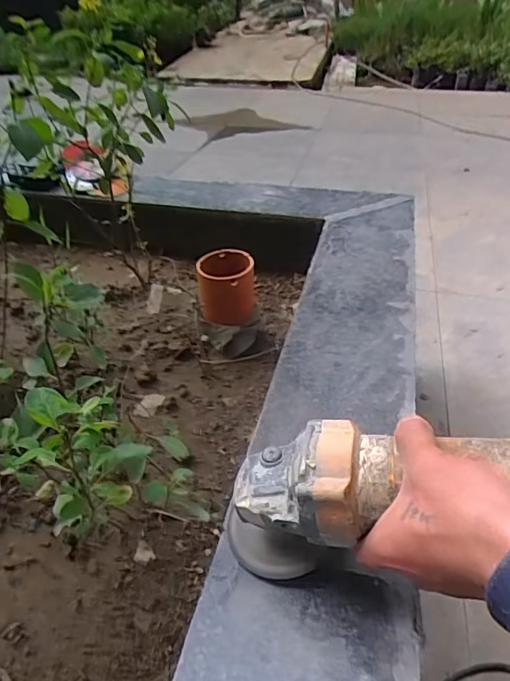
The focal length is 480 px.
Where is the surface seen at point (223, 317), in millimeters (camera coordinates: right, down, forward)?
(-46, -34, 705)

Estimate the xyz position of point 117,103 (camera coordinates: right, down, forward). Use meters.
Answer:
(-0.211, -0.362, 0.740)

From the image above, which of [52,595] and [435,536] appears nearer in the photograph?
[435,536]

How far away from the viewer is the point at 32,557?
474 mm

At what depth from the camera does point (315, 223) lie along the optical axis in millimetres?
880

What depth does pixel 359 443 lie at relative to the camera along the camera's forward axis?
321 millimetres

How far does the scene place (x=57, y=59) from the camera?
2.140 ft

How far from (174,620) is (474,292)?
1290mm

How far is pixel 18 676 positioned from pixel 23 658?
13mm

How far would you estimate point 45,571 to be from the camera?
464 millimetres

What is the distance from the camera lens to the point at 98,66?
2.047 ft

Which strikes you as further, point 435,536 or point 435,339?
point 435,339

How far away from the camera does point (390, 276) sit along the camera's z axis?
2.311 ft

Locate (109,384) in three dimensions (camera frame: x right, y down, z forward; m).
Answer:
(-0.199, 0.060, 0.663)

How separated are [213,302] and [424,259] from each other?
1085 millimetres

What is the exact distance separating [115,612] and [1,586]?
4.52 inches

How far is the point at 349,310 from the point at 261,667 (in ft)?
1.40

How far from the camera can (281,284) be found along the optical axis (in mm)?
916

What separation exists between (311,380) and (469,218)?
1.54 meters

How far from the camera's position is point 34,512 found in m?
0.50

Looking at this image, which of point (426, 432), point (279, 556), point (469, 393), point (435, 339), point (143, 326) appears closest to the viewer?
point (426, 432)

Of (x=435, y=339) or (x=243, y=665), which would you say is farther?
(x=435, y=339)

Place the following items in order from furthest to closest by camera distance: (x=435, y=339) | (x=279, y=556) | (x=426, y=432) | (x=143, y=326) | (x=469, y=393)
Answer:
(x=435, y=339)
(x=469, y=393)
(x=143, y=326)
(x=279, y=556)
(x=426, y=432)
